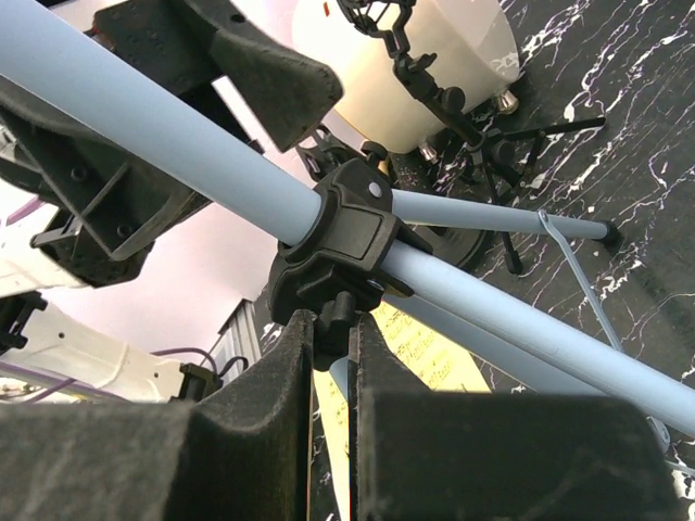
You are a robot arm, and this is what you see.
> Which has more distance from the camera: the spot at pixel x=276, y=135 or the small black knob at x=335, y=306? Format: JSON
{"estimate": "spot at pixel x=276, y=135"}
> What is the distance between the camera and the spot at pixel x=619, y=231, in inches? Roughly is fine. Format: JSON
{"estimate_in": 15}
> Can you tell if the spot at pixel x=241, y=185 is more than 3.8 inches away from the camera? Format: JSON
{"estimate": true}
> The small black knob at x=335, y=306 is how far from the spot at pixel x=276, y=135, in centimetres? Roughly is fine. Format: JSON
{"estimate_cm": 13}
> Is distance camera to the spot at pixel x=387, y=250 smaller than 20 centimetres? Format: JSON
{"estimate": true}
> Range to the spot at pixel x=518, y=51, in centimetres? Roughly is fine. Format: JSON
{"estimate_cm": 63}
